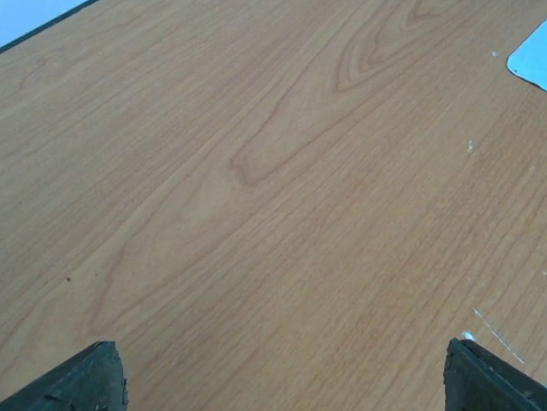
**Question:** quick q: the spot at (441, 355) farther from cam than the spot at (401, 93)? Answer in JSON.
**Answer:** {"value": false}

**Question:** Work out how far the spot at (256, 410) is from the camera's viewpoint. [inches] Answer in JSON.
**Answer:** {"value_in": 7.1}

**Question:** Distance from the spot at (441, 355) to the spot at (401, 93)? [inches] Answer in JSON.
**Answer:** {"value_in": 6.5}

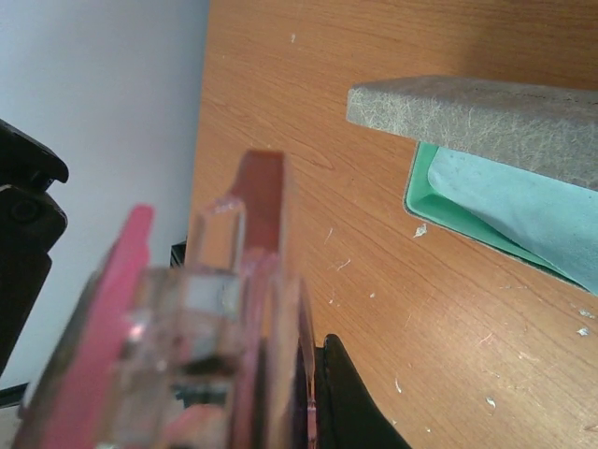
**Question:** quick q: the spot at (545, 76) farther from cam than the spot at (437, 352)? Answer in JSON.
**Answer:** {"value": false}

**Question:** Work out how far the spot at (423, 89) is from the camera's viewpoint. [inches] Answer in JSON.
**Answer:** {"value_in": 5.9}

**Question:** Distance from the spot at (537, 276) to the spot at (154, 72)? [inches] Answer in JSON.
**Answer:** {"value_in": 22.7}

